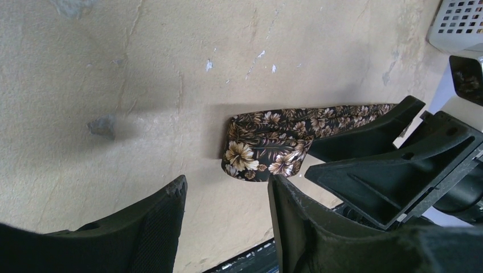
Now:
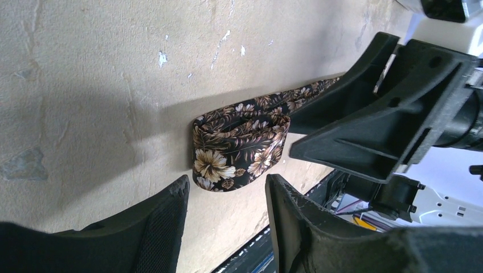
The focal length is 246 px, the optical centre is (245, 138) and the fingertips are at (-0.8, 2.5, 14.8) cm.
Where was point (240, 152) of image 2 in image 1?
[265, 150]
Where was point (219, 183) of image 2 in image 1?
[243, 173]
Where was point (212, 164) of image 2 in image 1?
[241, 155]
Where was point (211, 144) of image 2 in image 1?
[244, 138]
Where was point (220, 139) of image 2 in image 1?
[251, 135]
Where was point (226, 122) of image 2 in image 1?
[258, 129]
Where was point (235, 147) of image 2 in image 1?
[262, 144]
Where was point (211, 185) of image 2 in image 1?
[236, 172]
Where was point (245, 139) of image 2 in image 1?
[271, 140]
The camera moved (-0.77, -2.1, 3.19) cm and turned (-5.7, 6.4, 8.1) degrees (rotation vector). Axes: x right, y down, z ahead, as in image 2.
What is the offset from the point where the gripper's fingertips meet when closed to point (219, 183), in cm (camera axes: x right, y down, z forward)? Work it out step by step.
In image 1: (243, 173)
Lens distortion: small
With the camera's turn undone = (243, 173) rotated by (5.7, -6.4, -8.1) degrees = (219, 150)
Shift in y = 150 - 183 = -33 px
Pixels from centre = 150 - 138 = 12 px
Depth = (focal length * move down - pixels from centre * move ahead) / shift = (246 * (-2.1) - 12 * 3.19) / (-33) = (-516.6 - 38.28) / (-33) = -554.88 / (-33) = 16.8 cm
Right of the camera = (x - centre x) * depth / focal length = (219 - 245) * 16.8 / 246 = -1.8 cm
Down from the camera = (y - centre y) * depth / focal length = (183 - 138) * 16.8 / 246 = 3.1 cm
Offset = (right, down, depth) - fingertips = (-1.8, 3.1, 16.8) - (-0.8, 2.5, 14.8) = (-1.0, 0.6, 2.0) cm
Between the fingers? no
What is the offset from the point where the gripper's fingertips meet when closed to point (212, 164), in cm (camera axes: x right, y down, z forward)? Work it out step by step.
In image 1: (241, 155)
Lens distortion: small
With the camera's turn undone = (241, 155) rotated by (5.7, -6.4, -8.1) degrees = (214, 133)
Shift in y = 133 - 164 = -31 px
Pixels from centre = 133 - 138 = -5 px
Depth = (focal length * move down - pixels from centre * move ahead) / shift = (246 * (-2.1) - (-5) * 3.19) / (-31) = (-516.6 - (-15.95)) / (-31) = -500.65 / (-31) = 16.1 cm
Right of the camera = (x - centre x) * depth / focal length = (212 - 245) * 16.1 / 246 = -2.2 cm
Down from the camera = (y - centre y) * depth / focal length = (164 - 138) * 16.1 / 246 = 1.7 cm
Offset = (right, down, depth) - fingertips = (-2.2, 1.7, 16.1) - (-0.8, 2.5, 14.8) = (-1.4, -0.8, 1.3) cm
Between the fingers? no
